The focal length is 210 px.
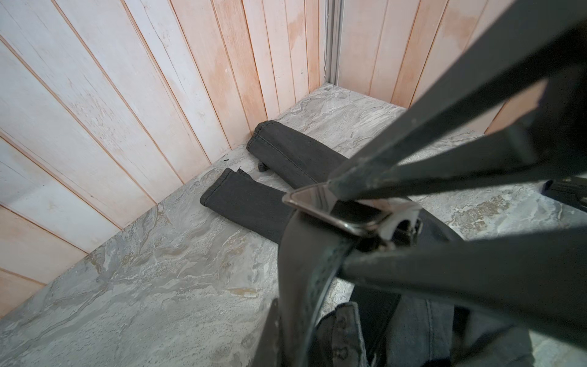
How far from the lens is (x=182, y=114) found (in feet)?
1.323

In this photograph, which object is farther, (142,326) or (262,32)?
(262,32)

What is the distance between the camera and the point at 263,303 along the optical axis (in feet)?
1.016

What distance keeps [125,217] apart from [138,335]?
20.9 cm

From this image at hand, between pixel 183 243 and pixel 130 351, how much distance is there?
0.154 metres

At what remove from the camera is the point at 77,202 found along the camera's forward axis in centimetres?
33.9

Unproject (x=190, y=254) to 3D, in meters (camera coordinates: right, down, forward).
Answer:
(-0.173, 0.112, 0.366)

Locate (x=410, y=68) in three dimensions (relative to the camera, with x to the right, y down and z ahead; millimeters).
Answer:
(316, -290, 530)

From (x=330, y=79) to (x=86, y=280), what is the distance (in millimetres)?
757

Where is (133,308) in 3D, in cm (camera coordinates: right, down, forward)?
(-24.4, 17.8, 32.3)

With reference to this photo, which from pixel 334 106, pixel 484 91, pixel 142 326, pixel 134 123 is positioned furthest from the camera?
pixel 334 106

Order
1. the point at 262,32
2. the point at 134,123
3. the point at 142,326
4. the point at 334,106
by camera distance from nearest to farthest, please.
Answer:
1. the point at 142,326
2. the point at 134,123
3. the point at 262,32
4. the point at 334,106

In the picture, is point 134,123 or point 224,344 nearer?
point 224,344

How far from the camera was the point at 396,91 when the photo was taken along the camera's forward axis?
0.583 meters

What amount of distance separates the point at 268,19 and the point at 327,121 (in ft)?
0.832

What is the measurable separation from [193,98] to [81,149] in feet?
0.632

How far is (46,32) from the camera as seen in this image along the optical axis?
9.74 inches

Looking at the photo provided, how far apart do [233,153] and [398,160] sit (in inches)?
19.08

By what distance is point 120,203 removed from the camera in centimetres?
38.9

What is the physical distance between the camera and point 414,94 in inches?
21.95

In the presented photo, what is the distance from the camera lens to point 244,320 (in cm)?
29.9

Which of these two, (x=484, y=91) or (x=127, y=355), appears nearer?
(x=484, y=91)

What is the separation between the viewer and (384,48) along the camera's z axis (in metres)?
0.543
